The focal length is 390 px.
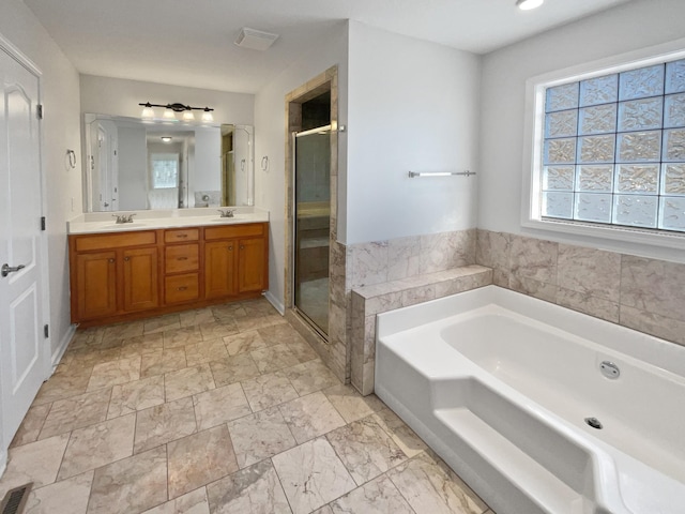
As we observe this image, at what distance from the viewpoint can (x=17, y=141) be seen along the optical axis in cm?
210

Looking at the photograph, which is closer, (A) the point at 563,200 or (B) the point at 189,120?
(A) the point at 563,200

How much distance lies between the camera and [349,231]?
262 centimetres

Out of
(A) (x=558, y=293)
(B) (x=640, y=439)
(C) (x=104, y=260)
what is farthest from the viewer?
(C) (x=104, y=260)

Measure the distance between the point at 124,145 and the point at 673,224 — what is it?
15.4 feet

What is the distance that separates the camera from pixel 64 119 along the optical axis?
10.4 ft

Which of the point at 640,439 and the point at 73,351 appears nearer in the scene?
the point at 640,439

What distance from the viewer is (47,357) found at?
105 inches

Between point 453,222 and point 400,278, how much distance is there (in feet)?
2.32

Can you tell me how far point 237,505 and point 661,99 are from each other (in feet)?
10.1

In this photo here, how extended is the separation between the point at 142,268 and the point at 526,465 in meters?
3.50

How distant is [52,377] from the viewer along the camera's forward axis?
8.80 feet

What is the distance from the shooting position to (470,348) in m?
2.84

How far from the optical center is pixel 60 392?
2508 mm

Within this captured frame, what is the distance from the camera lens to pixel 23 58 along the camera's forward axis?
2127 millimetres

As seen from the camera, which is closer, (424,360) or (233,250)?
(424,360)

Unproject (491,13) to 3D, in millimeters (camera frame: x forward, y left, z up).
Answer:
(2367, -916, 1494)

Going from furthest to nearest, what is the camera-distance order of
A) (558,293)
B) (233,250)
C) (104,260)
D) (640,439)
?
(233,250), (104,260), (558,293), (640,439)

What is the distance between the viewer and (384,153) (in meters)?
2.69

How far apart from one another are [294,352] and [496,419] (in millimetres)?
1709

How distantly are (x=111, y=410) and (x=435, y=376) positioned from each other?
6.37 ft

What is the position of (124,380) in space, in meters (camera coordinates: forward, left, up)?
(2.70, 1.52, -0.86)

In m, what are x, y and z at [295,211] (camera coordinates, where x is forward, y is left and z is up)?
(3.63, 0.44, 0.43)
